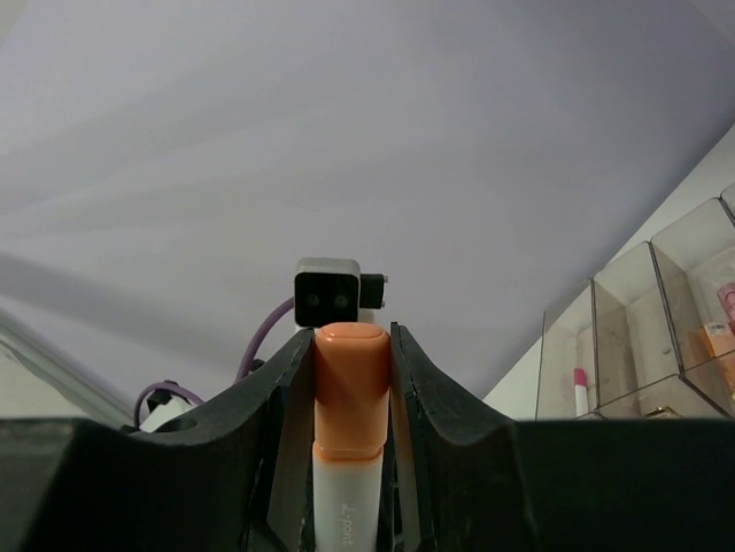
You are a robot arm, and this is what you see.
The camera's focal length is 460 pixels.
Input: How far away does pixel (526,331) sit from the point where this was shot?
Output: about 727 millimetres
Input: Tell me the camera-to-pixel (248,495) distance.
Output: about 64 millimetres
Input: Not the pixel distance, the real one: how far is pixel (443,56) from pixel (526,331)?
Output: about 435 millimetres
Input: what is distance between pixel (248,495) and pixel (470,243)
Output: about 663 millimetres
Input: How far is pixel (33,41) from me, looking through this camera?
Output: about 645 millimetres
